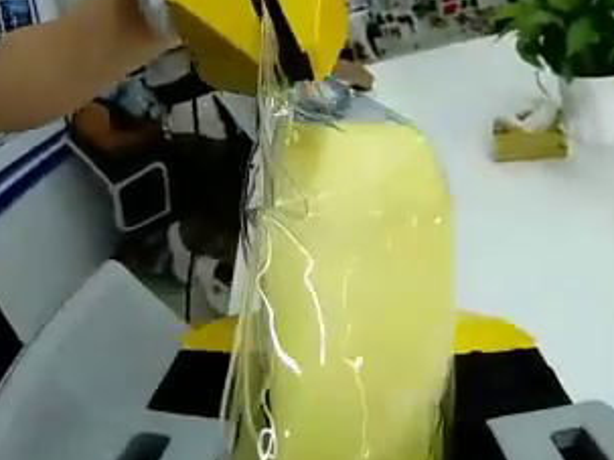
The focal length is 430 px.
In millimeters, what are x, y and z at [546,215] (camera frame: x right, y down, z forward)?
(323, -5, 523)

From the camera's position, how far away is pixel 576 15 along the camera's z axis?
49.7cm

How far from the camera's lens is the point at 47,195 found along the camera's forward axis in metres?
1.84

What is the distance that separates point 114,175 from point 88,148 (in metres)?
0.19

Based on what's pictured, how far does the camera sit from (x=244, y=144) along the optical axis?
1.21 m

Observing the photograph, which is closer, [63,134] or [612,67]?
[612,67]

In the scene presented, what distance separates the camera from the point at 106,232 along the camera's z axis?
7.575ft

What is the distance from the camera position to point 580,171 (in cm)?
57.4

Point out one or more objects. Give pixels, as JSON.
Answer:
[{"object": "yellow silicone block", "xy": [345, 333]}]

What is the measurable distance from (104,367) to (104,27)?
304 millimetres

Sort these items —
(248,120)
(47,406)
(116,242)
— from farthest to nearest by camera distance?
(116,242), (248,120), (47,406)

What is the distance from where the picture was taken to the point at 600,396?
0.29 m

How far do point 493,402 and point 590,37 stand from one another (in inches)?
24.94

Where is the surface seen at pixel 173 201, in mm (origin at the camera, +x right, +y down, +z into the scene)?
(-619, -110, 1925)

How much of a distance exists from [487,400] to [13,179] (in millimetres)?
2068

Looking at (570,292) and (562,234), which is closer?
(570,292)

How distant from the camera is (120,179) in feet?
6.01

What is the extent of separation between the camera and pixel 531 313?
1.311ft
